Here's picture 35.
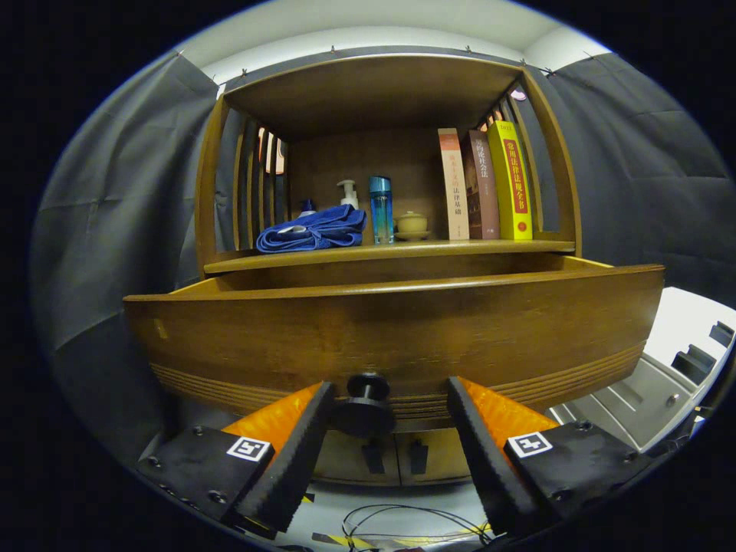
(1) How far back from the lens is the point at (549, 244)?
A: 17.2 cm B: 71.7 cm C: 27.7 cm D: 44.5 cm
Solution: C
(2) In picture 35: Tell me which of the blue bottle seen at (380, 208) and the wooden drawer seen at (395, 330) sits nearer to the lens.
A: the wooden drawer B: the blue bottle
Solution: A
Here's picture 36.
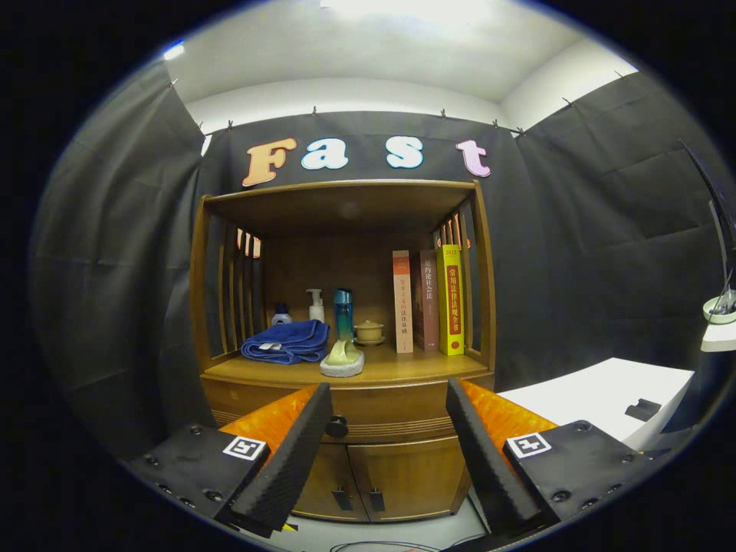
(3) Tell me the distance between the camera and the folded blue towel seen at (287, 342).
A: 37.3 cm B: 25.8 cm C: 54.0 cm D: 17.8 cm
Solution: C
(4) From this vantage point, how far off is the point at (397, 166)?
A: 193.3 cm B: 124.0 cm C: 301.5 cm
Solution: B
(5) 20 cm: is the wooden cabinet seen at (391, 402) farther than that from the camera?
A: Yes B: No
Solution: A
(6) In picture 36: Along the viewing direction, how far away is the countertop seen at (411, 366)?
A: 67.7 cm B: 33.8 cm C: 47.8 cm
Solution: C
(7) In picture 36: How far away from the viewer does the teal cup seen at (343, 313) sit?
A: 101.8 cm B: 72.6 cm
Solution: B
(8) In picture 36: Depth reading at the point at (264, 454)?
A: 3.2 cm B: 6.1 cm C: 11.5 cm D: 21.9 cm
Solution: B
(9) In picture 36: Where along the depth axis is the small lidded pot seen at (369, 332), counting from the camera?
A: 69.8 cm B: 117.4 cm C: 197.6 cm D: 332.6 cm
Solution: A
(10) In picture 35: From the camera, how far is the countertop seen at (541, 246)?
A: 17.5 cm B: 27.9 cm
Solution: B
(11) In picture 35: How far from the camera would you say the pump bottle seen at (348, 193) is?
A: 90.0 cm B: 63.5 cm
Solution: B
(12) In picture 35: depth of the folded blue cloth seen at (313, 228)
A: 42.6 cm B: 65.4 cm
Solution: A
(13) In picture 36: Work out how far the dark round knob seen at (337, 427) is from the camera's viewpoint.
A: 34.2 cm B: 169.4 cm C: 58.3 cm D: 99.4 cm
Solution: A
